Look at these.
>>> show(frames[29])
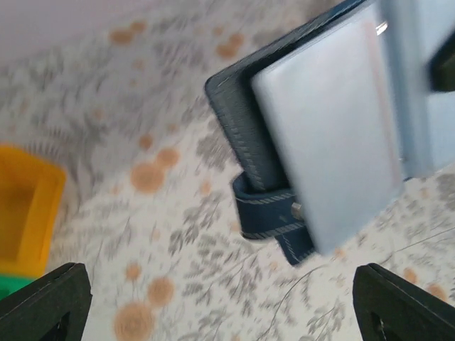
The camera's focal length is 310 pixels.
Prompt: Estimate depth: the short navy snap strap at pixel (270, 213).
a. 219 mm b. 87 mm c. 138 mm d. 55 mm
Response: c

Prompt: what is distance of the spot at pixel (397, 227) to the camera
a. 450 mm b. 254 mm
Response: a

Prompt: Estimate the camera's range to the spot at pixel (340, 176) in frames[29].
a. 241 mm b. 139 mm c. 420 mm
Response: b

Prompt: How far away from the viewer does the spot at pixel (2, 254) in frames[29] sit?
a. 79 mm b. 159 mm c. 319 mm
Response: c

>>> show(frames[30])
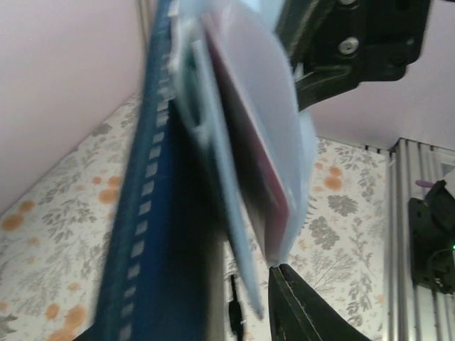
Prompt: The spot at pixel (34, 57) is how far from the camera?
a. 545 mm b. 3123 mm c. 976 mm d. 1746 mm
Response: a

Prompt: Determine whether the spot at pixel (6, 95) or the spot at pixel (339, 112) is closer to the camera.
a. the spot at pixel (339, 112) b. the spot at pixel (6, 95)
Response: b

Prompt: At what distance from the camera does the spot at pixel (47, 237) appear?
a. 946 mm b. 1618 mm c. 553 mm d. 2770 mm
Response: c

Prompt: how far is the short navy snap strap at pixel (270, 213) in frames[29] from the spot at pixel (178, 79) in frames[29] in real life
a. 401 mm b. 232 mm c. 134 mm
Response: a

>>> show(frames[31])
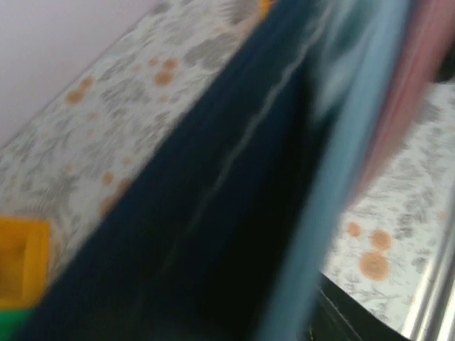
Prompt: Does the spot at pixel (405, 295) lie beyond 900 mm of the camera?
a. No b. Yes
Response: a

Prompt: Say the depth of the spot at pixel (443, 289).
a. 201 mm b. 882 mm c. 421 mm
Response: c

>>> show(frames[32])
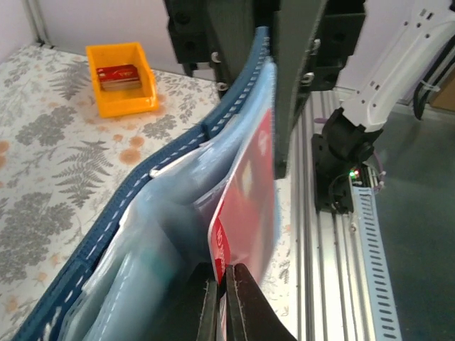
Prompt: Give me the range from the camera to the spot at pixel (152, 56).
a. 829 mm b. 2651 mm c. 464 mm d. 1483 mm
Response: a

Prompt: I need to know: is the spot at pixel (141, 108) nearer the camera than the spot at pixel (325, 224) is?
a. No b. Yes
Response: a

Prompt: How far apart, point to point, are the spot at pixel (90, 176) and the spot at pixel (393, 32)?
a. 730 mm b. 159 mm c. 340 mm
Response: a

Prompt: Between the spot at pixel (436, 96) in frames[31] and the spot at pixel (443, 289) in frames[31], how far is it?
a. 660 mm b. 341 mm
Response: b

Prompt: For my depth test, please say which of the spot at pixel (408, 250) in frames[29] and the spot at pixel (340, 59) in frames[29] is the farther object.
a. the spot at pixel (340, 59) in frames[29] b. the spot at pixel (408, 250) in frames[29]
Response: b

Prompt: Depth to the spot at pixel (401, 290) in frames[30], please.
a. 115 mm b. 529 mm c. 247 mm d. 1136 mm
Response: b

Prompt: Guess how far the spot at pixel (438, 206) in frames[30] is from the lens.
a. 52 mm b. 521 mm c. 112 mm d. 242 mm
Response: b

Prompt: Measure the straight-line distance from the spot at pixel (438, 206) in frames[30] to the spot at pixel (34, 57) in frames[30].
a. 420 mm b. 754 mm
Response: b

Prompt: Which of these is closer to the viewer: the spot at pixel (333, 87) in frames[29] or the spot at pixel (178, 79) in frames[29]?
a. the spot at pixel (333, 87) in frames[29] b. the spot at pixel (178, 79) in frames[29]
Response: a

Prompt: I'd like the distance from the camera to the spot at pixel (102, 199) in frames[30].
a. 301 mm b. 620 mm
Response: b

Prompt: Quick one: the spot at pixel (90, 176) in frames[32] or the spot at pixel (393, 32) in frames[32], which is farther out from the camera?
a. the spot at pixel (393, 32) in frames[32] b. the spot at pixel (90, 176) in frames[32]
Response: a

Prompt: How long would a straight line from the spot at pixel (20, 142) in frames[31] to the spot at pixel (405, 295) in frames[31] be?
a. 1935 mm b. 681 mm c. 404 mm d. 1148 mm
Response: b

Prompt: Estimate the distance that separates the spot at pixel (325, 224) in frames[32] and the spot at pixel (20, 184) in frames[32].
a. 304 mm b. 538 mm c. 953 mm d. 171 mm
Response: b

